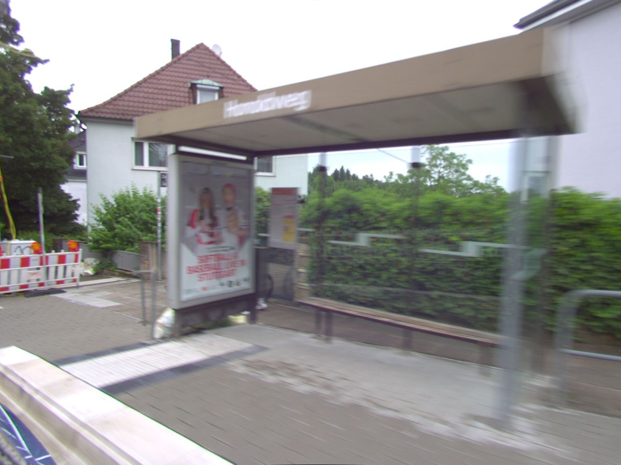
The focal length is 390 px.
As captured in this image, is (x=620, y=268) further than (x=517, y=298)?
No

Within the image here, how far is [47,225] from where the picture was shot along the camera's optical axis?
72.8ft

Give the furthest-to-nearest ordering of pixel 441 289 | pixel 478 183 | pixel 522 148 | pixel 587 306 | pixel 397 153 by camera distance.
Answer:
1. pixel 478 183
2. pixel 441 289
3. pixel 587 306
4. pixel 397 153
5. pixel 522 148

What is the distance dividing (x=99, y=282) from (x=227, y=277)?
339 inches

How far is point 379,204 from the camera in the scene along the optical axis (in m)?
6.76

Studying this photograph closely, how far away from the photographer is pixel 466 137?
394cm

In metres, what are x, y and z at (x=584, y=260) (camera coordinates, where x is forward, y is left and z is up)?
(4.92, -3.54, -0.35)

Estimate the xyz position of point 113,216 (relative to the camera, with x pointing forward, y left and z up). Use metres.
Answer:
(14.26, 7.17, 0.57)

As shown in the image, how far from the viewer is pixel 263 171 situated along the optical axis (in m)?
5.65

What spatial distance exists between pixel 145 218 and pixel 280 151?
8.36 metres

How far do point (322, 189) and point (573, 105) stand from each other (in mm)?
2752

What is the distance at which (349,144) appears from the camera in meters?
4.73

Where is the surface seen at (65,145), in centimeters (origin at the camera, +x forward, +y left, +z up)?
(1634, 1019, 352)

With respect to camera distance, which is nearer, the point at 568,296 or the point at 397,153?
the point at 397,153

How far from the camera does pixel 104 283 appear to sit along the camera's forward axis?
11.9 meters

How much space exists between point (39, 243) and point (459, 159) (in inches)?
1187

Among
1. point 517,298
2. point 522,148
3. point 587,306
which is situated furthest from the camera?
point 517,298

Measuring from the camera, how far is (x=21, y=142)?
15317 millimetres

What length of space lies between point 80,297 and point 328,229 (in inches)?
250

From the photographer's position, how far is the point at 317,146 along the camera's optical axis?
16.4 ft

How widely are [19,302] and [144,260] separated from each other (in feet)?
11.4

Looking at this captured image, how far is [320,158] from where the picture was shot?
4951mm

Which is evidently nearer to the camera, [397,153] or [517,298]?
[397,153]
